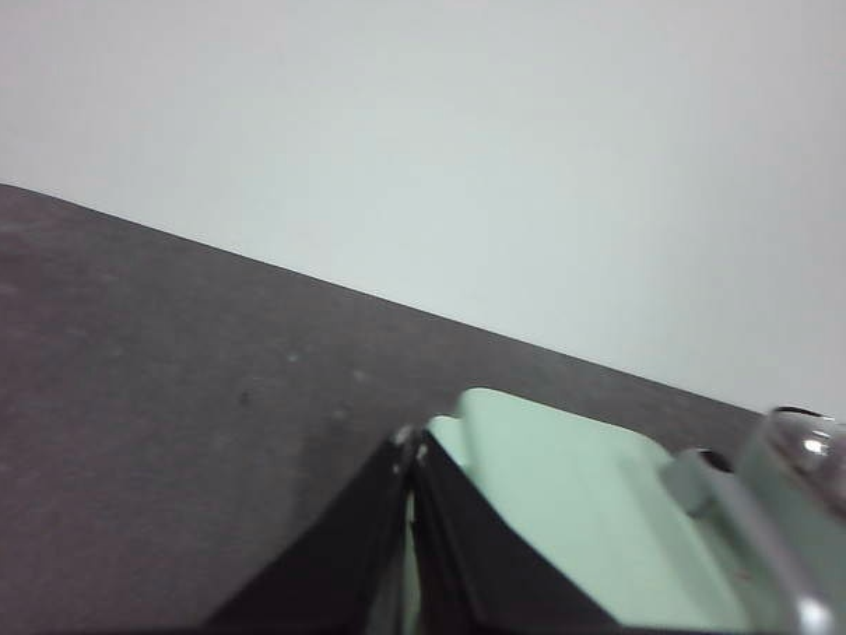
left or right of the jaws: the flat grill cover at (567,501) right
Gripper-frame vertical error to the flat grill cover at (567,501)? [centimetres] down 16.2 centimetres
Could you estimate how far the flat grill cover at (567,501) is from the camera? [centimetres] 36.1 centimetres
